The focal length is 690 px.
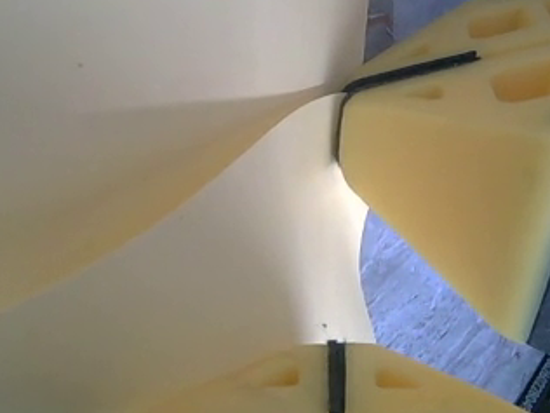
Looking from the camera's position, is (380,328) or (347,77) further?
(380,328)

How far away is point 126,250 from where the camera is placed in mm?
83

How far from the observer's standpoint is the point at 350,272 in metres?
0.135

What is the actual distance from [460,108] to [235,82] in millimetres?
30

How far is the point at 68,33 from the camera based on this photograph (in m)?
0.066

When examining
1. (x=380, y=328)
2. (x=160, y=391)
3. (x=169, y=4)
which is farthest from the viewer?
(x=380, y=328)

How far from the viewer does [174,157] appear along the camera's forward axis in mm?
85

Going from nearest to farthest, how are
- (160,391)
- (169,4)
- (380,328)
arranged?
(169,4), (160,391), (380,328)

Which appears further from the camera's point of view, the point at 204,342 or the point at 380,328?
the point at 380,328

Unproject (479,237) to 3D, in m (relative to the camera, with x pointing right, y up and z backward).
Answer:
(0.028, -0.004, -0.092)

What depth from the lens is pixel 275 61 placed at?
0.094 m

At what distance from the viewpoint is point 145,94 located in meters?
0.077

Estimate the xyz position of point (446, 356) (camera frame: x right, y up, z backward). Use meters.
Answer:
(0.054, -0.046, -0.216)

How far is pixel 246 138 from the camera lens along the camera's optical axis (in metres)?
0.095

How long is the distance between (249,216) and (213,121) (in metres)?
0.018

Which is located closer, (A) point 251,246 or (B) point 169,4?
(B) point 169,4

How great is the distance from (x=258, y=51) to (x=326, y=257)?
0.149 ft

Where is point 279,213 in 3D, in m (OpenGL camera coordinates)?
(0.001, -0.001, -0.106)

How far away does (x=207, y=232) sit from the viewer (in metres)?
0.094

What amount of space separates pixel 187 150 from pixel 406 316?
4.06 inches

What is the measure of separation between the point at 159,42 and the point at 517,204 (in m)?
0.048

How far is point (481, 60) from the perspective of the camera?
0.099 m
